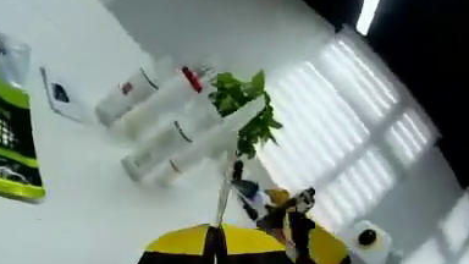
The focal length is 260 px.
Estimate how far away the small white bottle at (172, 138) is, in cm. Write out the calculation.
Real size ≈ 3.4 cm
Edges: (162, 126), (182, 149)
Apparent size = √((182 - 162)² + (149 - 126)²) = 30 px
Depth = focal length × real size / apparent size = 260 × 3.4 / 30 = 29.5 cm
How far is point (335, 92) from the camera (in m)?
2.495
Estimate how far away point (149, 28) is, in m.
3.099
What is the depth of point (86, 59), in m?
0.390
